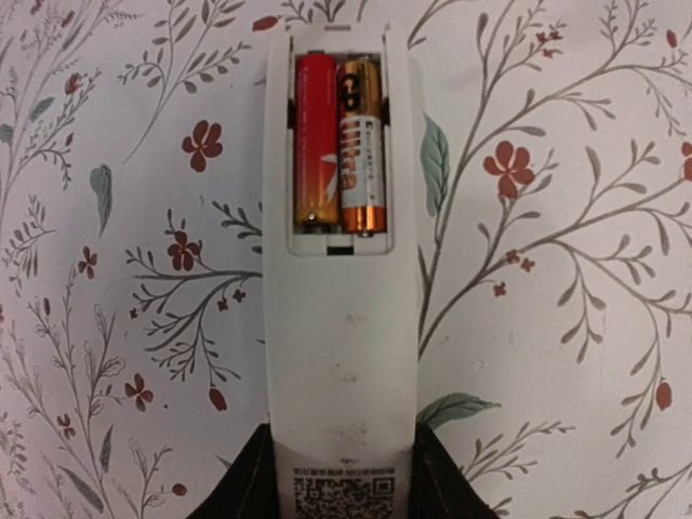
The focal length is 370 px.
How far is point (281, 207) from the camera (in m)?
0.08
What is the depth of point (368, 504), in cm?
8.0
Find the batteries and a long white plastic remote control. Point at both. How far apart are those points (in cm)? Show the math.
Batteries: pixel (337, 145), depth ≈ 8.3 cm
Long white plastic remote control: pixel (341, 356), depth ≈ 8.0 cm
Gap across the image ≈ 4.8 cm
Depth gap = 8.3 - 8.0 = 0.3 cm
Distance = sqrt(gap across the image^2 + depth gap^2) = sqrt(4.8^2 + 0.3^2) = 4.8 cm
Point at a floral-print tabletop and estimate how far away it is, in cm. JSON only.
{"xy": [562, 324], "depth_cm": 9.1}
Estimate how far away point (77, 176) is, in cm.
12.5
